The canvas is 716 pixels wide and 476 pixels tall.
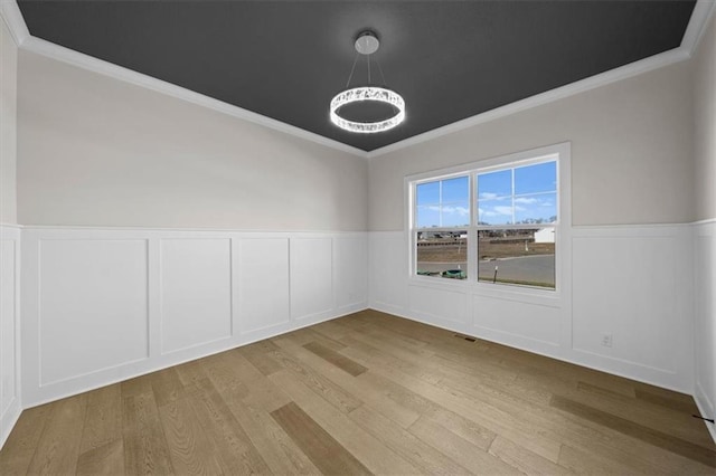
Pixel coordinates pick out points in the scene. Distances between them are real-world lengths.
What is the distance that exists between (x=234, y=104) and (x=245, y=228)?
1.39m

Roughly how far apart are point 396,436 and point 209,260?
2.41 m

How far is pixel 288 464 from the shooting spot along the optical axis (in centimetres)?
151

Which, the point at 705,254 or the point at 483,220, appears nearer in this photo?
the point at 705,254

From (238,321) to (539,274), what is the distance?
342cm

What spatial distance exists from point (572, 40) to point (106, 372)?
15.0ft

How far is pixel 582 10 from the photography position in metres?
1.79

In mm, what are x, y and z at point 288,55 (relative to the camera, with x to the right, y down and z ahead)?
(-573, -1498, 2227)

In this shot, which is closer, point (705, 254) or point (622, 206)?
point (705, 254)

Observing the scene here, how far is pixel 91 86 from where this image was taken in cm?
226

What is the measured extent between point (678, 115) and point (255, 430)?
3959mm

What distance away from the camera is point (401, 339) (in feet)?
10.8

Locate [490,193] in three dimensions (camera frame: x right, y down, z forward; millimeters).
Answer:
(1634, -545, 3352)

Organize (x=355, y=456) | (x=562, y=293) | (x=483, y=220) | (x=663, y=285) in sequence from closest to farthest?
(x=355, y=456), (x=663, y=285), (x=562, y=293), (x=483, y=220)

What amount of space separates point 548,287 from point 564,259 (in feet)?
1.22

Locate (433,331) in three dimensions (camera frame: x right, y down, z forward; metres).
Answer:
(0.99, 1.23, 3.57)

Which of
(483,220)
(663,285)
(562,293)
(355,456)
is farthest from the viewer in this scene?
(483,220)

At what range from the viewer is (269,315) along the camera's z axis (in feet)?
11.1

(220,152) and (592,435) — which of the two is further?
(220,152)

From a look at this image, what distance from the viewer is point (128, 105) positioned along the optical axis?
2.43 m

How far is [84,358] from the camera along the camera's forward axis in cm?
221

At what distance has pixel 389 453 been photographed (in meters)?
1.58

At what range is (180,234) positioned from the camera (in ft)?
8.91
